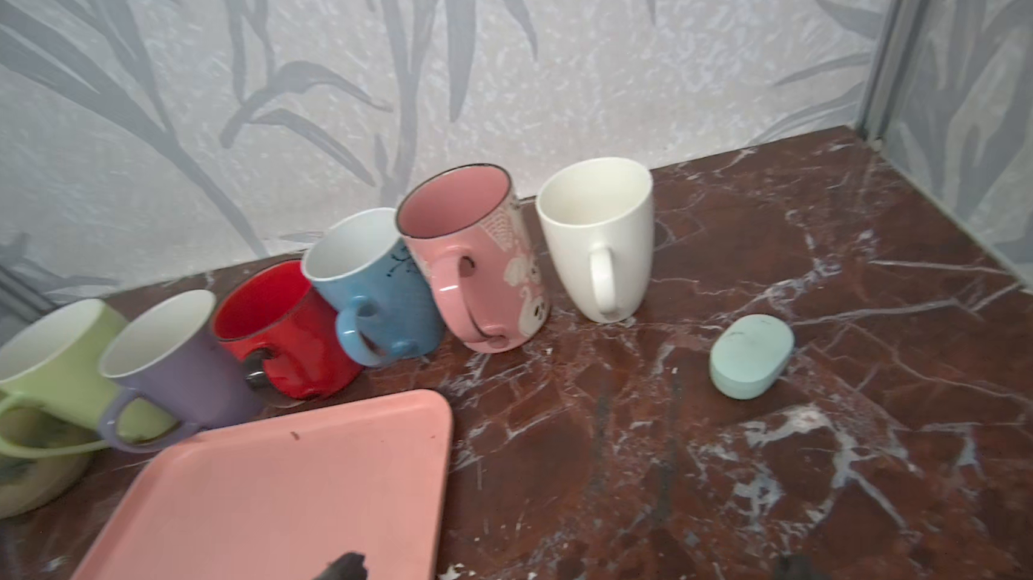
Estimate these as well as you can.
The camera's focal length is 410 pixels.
Operator: Guess the length of the pale teal puck.
[A] 3.3 cm
[B] 6.2 cm
Robot: B
